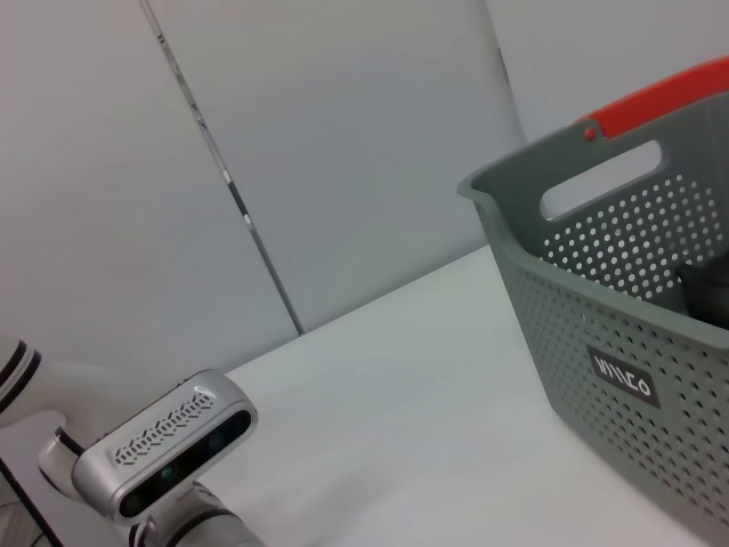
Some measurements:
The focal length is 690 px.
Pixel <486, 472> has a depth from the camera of fifty centimetres.
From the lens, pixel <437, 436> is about fifty-six centimetres away.
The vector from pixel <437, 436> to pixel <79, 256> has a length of forty-seven centimetres.
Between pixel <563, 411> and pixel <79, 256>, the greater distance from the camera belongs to pixel <79, 256>.
